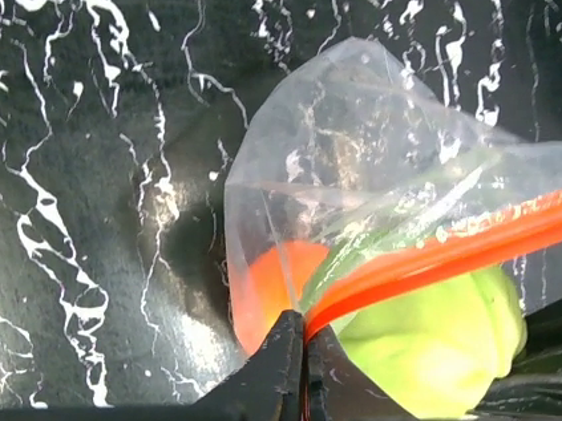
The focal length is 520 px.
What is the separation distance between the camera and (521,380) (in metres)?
0.183

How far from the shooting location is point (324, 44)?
0.359 metres

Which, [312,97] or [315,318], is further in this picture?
[312,97]

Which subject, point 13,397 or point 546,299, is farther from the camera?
point 546,299

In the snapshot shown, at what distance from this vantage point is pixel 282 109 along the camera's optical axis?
1.149ft

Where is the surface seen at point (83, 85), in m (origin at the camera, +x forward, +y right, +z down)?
(0.306, -0.111, -0.070)

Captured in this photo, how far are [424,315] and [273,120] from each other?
0.680 ft

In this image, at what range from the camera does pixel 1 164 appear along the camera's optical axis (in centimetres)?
29.3

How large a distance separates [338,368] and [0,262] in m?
0.254

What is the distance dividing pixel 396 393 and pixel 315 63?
24.8 centimetres

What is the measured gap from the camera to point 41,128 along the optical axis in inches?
11.76

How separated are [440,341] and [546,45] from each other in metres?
0.364

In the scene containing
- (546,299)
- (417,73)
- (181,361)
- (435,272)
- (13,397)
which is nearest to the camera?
(435,272)

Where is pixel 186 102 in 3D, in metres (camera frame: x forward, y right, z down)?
(0.327, -0.057, -0.065)

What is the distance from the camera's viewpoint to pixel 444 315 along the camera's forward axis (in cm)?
17.2

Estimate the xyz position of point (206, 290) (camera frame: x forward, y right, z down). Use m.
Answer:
(0.339, -0.048, 0.052)

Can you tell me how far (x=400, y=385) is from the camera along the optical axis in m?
0.167

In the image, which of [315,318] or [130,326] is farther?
[130,326]

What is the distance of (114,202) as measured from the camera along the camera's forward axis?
31.5 centimetres

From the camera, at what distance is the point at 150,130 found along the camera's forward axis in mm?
320

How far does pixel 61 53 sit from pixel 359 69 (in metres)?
0.188

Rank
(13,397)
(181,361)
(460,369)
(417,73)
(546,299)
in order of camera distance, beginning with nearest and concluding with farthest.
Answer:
(460,369) < (13,397) < (181,361) < (417,73) < (546,299)

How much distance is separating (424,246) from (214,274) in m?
0.228
